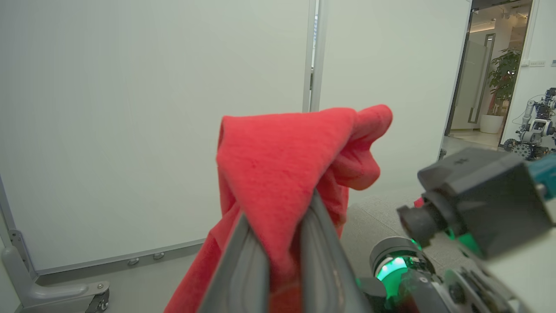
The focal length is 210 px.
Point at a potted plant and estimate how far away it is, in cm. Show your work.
Location: (504, 82)
Edge pixels: (489, 133), (508, 48)
Size in pixels = √((508 - 489)² + (133 - 48)²) = 87 px
Physical size ≈ 154.7 cm
Depth = focal length × physical size / size in pixels = 210 × 154.7 / 87 = 373.4 cm
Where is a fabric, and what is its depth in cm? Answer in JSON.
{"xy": [286, 165], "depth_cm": 7.9}
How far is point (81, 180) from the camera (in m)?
0.622
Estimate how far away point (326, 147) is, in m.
0.086
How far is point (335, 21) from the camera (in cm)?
84.5
